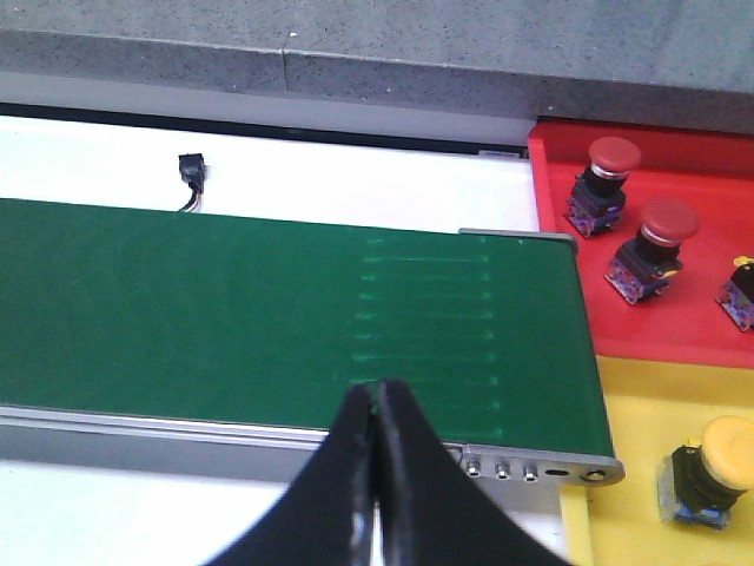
sideways move to the red button cap seen at (614, 153):
right by 17.3 centimeters
required lateral move for the yellow tray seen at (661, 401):
right
remaining gripper advance to the yellow tray:
23.2 centimeters
the red button cap seen at (614, 153) depth estimate:
43.2 centimeters
